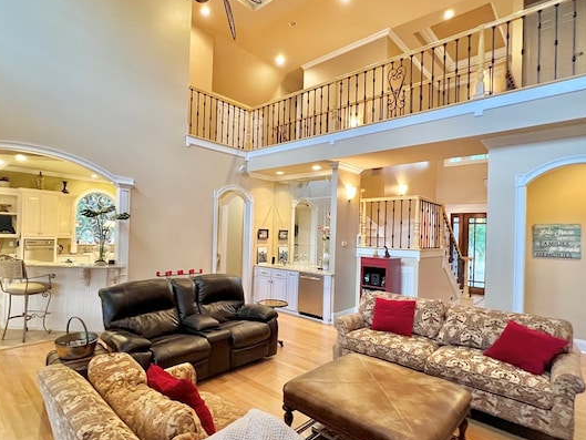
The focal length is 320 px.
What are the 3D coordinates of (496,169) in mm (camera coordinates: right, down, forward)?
(2654, -658, 4446)

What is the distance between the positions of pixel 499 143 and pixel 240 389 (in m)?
4.36

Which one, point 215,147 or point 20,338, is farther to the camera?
point 215,147

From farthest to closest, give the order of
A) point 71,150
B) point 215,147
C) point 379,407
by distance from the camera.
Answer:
point 215,147 → point 71,150 → point 379,407

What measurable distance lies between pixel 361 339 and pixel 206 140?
4593 mm

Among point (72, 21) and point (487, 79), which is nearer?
point (72, 21)

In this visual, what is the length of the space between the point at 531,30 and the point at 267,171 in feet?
16.7

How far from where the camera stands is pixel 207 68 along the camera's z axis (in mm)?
7300

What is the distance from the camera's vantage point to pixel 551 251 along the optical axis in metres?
5.06

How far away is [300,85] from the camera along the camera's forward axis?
9776 millimetres

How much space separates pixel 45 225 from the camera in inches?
266

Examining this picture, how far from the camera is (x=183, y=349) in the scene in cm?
300

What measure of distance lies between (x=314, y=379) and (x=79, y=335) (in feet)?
6.35

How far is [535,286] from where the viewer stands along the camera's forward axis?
16.8 ft

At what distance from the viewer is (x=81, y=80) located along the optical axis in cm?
464

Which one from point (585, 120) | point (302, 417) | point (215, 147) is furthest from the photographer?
point (215, 147)

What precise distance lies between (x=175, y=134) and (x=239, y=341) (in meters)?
3.99

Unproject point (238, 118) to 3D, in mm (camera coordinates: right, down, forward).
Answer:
(-1280, -2347, 7447)

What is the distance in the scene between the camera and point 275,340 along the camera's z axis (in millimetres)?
4042

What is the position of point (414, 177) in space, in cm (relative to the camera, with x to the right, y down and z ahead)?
(317, -109, 875)

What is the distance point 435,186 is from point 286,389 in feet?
29.6

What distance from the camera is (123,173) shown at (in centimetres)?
502

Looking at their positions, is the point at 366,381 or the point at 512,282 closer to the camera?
the point at 366,381
